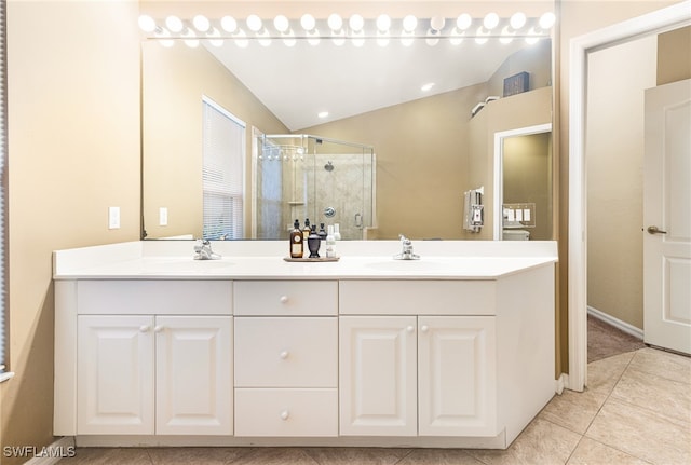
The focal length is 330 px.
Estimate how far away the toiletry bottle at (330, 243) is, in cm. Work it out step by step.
Opposite edges: (330, 224), (330, 257)
Actual size ≈ 18.4 cm
Apparent size = 257 - 224 = 33 px
Depth = focal length · actual size / apparent size = 330 · 18.4 / 33 = 184.0 cm
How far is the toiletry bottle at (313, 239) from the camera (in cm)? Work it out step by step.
Opposite edges: (313, 224), (313, 258)
Actual size ≈ 18.2 cm
Apparent size = 258 - 224 = 34 px
Depth = focal length · actual size / apparent size = 330 · 18.2 / 34 = 176.6 cm
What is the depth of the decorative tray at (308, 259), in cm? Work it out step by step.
Opposite edges: (283, 260), (339, 259)
Actual size ≈ 29.8 cm
Apparent size = √((339 - 283)² + (260 - 259)²) = 56 px
Depth = focal length · actual size / apparent size = 330 · 29.8 / 56 = 175.6 cm
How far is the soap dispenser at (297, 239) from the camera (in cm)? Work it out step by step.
Opposite edges: (296, 219), (296, 258)
Actual size ≈ 21.2 cm
Apparent size = 258 - 219 = 39 px
Depth = focal length · actual size / apparent size = 330 · 21.2 / 39 = 179.4 cm
